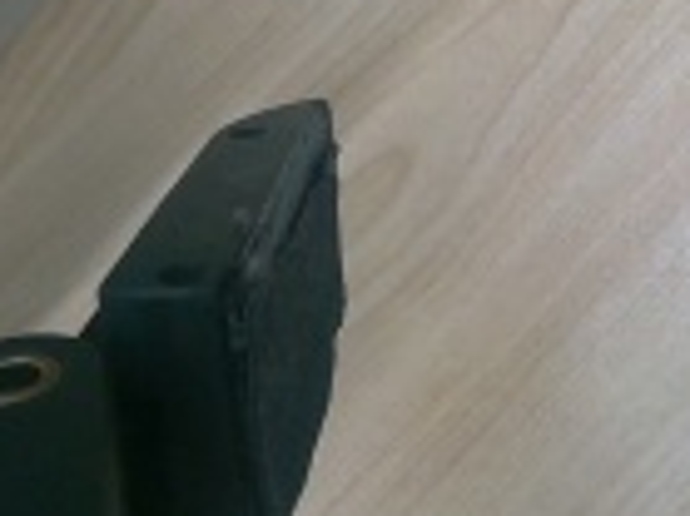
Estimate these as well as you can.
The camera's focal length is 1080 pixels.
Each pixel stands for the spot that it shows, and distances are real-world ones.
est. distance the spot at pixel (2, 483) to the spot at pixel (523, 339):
0.13 m
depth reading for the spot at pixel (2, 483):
0.07 m
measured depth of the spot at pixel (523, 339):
0.19 m
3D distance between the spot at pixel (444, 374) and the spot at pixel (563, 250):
0.03 m
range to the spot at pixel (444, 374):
0.19 m
